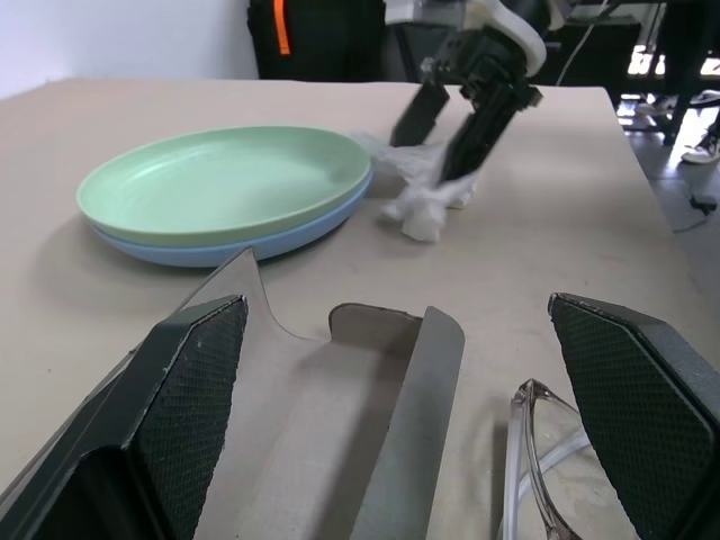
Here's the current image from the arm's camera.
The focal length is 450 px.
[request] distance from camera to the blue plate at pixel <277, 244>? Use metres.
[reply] 0.252
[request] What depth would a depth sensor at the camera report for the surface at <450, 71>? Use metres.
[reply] 0.281
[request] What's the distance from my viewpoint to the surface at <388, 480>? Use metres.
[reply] 0.123
